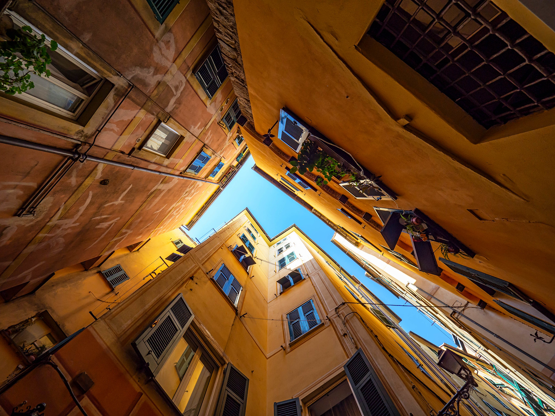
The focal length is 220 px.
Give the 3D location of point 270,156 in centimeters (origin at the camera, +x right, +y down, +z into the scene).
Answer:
(-29, -225, 966)

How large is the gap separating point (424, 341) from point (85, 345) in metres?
23.9

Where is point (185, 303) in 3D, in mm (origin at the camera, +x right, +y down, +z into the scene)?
(-2291, 2378, 5547)

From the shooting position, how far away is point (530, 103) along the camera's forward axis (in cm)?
230

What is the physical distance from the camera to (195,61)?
19.2 ft

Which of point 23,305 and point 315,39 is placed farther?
point 23,305

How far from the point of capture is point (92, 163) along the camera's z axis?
4.92 meters

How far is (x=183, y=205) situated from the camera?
1210 centimetres

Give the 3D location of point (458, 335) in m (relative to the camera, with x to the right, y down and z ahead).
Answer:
(11.86, 8.36, 14.59)

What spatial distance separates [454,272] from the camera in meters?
7.44

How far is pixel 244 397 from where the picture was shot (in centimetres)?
508

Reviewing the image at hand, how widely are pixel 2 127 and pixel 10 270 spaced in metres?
3.51

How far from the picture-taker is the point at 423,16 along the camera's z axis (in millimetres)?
2539

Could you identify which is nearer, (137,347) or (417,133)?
(417,133)

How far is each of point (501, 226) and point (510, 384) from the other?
1373cm

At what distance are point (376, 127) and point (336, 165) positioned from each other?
143 centimetres

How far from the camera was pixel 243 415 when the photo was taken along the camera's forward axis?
4754 mm

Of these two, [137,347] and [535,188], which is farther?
[137,347]

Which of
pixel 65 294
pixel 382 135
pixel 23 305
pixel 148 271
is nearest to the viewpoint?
pixel 382 135

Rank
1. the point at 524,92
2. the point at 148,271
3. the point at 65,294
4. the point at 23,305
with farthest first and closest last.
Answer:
the point at 148,271 > the point at 65,294 > the point at 23,305 > the point at 524,92

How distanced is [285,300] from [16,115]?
10.7m

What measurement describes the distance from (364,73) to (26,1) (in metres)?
4.45

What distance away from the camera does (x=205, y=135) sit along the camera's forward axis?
27.2 ft
